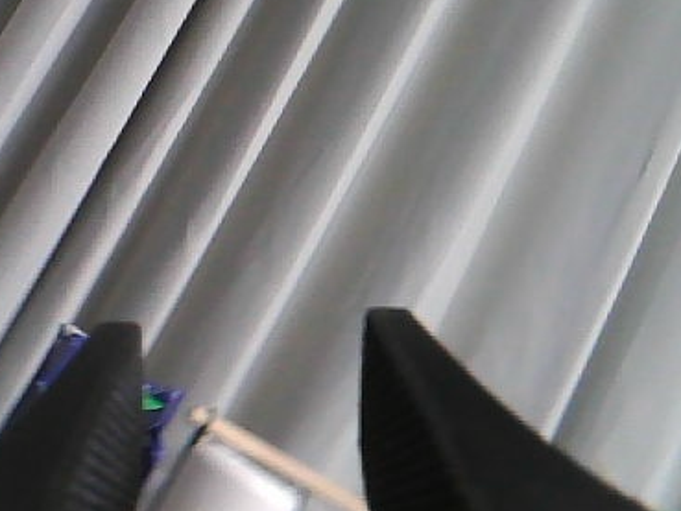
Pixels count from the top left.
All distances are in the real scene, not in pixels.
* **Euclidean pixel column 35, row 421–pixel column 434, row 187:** 80.1 centimeters.
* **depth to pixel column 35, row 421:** 8.9 centimeters.
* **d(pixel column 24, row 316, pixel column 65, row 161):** 13.6 centimeters.
